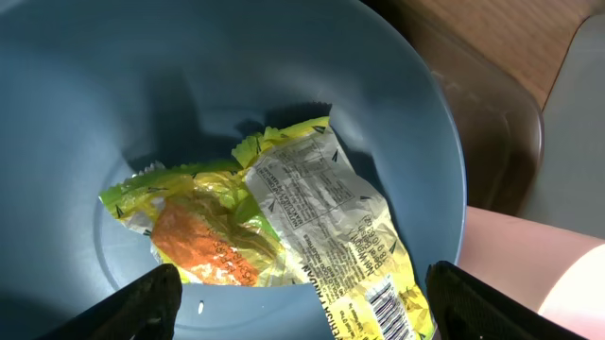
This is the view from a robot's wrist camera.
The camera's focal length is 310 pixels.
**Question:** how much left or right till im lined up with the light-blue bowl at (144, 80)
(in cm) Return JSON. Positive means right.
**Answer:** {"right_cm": -6.0}

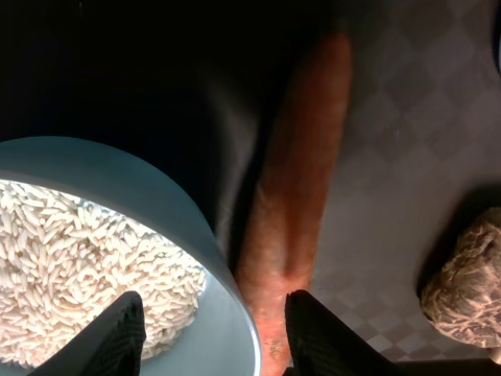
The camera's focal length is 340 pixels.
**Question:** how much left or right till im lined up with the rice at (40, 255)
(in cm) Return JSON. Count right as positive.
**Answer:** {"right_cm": -5.7}

